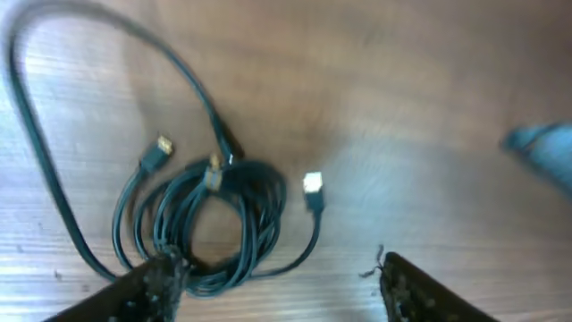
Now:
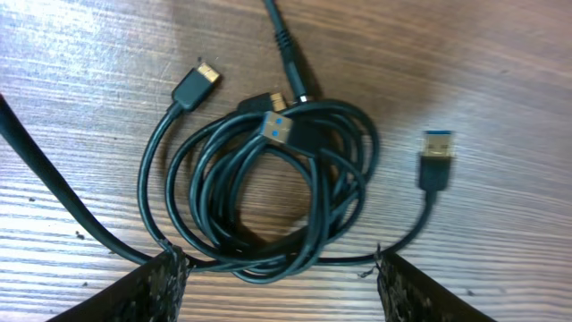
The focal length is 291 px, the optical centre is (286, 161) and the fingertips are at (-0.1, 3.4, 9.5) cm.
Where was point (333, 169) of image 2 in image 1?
[257, 206]
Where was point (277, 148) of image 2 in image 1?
[215, 194]
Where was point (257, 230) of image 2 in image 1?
[203, 257]
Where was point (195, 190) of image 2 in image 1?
[157, 228]
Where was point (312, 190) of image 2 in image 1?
[242, 223]
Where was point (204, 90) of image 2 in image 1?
[161, 156]
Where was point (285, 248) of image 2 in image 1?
[226, 267]
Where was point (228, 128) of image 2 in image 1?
[179, 181]
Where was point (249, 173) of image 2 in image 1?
[196, 213]
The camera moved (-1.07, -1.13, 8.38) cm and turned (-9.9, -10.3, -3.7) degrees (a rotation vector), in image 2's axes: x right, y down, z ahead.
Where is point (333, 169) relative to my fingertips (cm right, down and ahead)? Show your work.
Match in image 1: (257, 206)
Lens distortion: small
Without the rotation = (257, 206) rotated by (9.9, 10.3, 3.7) degrees = (308, 155)
Disparity in x = 308 - 333 = -25 px
Pixels from centre = 308 - 286 = 22 px
Depth = (focal length * move right - pixels from centre * move ahead) / disparity = (291 * (-1.07) - 22 * 8.38) / (-25) = (-311.37 - 184.36) / (-25) = -495.73 / (-25) = 19.8 cm
Right of the camera = (x - centre x) * depth / focal length = (333 - 286) * 19.8 / 291 = 3.2 cm
Down from the camera = (y - centre y) * depth / focal length = (169 - 161) * 19.8 / 291 = 0.5 cm
Offset = (right, down, depth) - fingertips = (3.2, 0.5, 19.8) - (-0.1, 3.4, 9.5) = (3.3, -2.9, 10.3) cm
If I closed now, would that point be between the fingertips? no
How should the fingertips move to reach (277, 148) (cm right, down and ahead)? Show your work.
Match in image 1: (215, 194)
Lens distortion: small
Without the rotation = (215, 194) rotated by (9.9, 10.3, 3.7) degrees = (269, 140)
Disparity in x = 269 - 277 = -8 px, too small to triangulate
Depth: about 17.7 cm
Right of the camera = (x - centre x) * depth / focal length = (277 - 286) * 17.7 / 291 = -0.5 cm
Down from the camera = (y - centre y) * depth / focal length = (148 - 161) * 17.7 / 291 = -0.8 cm
Offset = (right, down, depth) - fingertips = (-0.5, -0.8, 17.7) - (-0.1, 3.4, 9.5) = (-0.4, -4.2, 8.2) cm
If I closed now, would that point be between the fingertips? no
